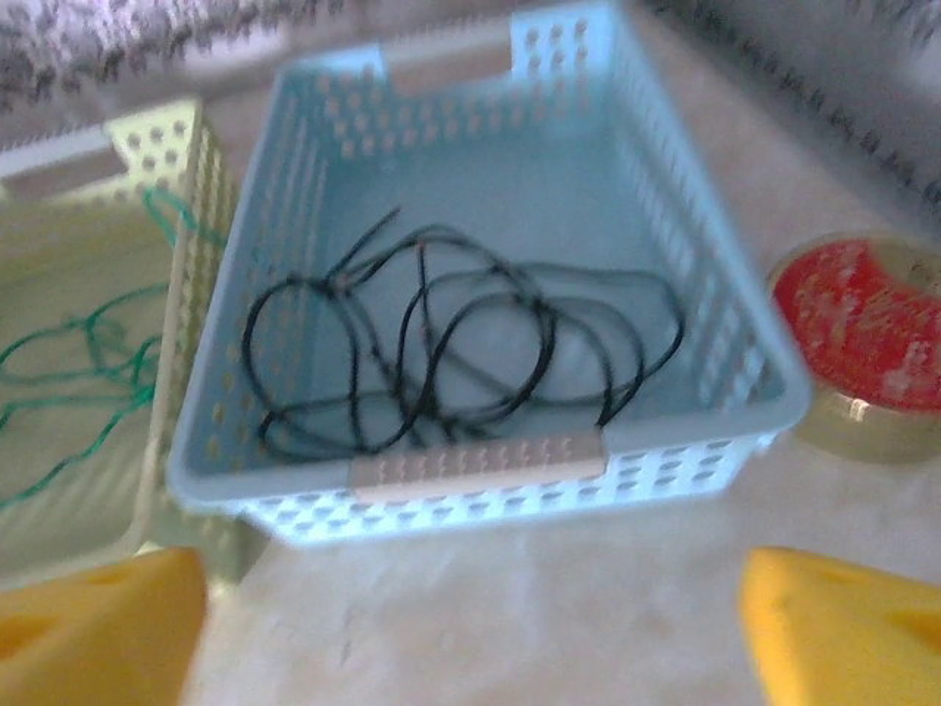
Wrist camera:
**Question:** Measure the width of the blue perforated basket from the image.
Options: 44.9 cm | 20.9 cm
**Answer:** 20.9 cm

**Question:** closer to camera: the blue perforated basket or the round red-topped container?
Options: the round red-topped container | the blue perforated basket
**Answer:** the blue perforated basket

